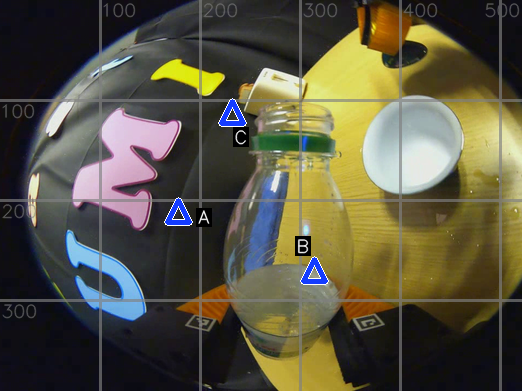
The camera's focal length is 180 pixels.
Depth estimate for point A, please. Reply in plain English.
Point A sits about 45.6 cm away.

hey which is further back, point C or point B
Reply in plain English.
Point C is further away.

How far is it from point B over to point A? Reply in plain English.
Straight line: 46.9 cm.

